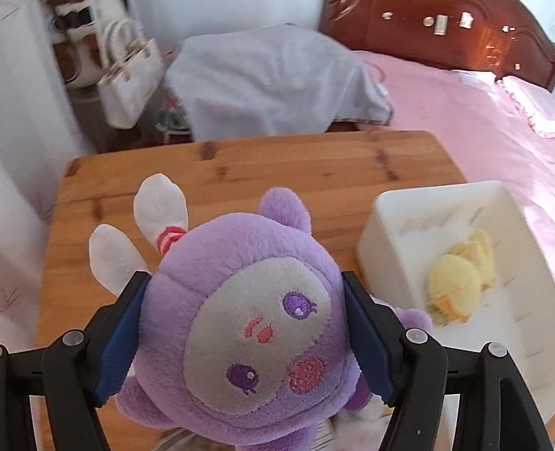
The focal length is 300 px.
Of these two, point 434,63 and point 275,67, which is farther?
point 434,63

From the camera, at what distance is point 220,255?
0.094 meters

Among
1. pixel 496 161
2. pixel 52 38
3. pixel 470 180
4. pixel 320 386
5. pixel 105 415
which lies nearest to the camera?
pixel 320 386

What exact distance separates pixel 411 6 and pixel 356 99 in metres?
0.518

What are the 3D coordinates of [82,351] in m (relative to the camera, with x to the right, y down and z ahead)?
(-0.051, 0.036, 0.064)

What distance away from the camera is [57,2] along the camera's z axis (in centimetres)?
36.8

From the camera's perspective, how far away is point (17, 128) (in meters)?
0.284

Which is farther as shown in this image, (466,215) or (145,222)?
(466,215)

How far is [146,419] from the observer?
3.55 inches

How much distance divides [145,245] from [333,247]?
0.216 metres

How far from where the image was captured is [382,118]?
0.703 meters

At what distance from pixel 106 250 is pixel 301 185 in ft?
1.003

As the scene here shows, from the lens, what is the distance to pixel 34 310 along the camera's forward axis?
0.343 metres

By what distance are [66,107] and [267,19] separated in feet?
2.379

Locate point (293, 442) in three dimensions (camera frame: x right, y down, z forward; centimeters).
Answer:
(0.9, 9.0, 10.1)

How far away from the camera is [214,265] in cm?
9.2

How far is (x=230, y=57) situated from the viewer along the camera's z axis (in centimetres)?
64.5

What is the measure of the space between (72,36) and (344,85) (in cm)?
65.1

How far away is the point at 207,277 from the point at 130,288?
0.029 metres

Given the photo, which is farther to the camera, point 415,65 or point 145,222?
point 415,65

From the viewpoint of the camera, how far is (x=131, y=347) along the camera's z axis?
0.084m

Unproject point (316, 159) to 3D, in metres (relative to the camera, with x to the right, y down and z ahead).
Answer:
(0.058, -0.096, 0.432)

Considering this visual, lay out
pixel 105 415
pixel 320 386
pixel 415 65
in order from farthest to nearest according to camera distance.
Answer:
1. pixel 415 65
2. pixel 105 415
3. pixel 320 386
